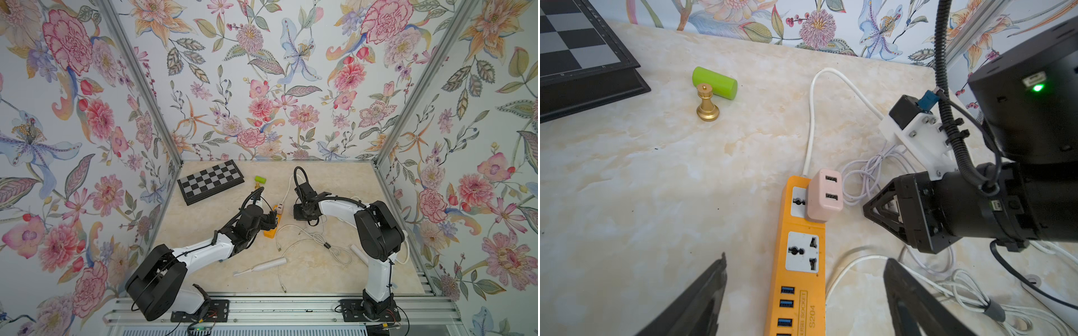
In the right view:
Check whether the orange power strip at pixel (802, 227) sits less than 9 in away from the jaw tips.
Yes.

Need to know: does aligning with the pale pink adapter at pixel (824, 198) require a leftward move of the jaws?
No.

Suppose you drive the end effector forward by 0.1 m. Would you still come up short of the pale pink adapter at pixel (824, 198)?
No.

